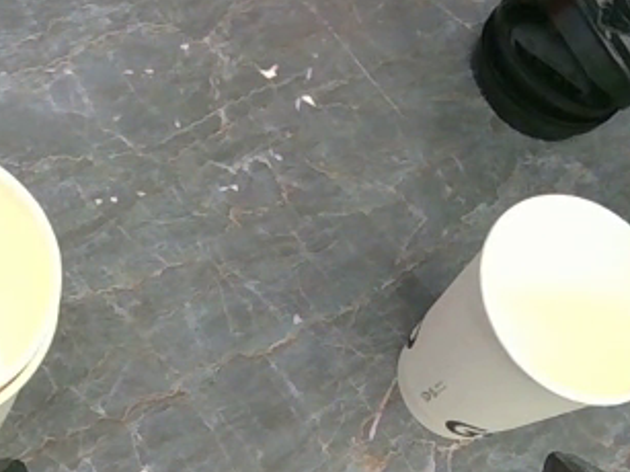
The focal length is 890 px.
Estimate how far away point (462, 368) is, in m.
0.365
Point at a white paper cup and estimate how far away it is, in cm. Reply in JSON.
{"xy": [542, 339], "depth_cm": 35.0}
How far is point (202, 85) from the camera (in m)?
0.456
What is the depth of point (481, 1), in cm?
53.8
